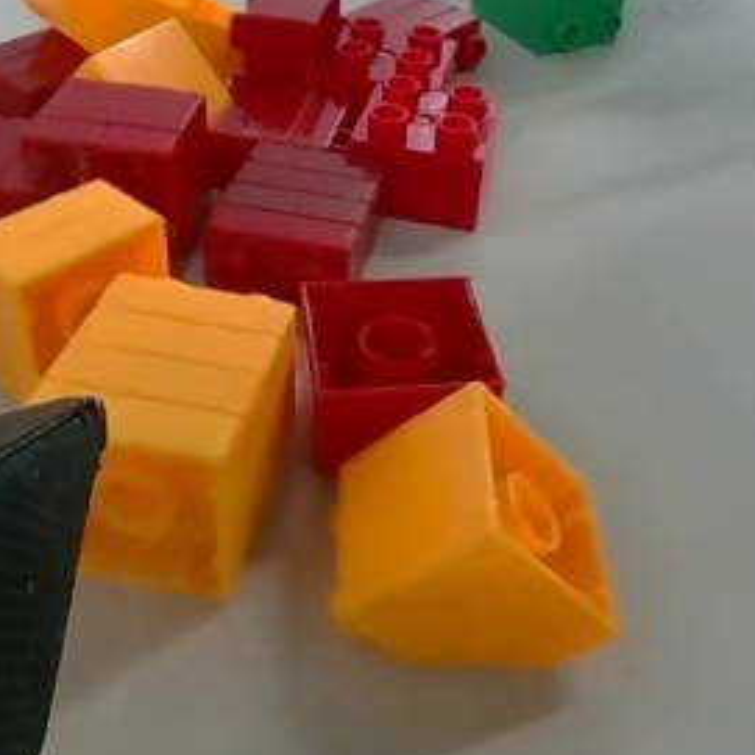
<question>The orange brick at (472, 566): how wide?</question>
<answer>37 mm.</answer>
<question>Where along the depth axis is the orange brick at (472, 566), counting from the camera?</question>
<answer>143 mm.</answer>
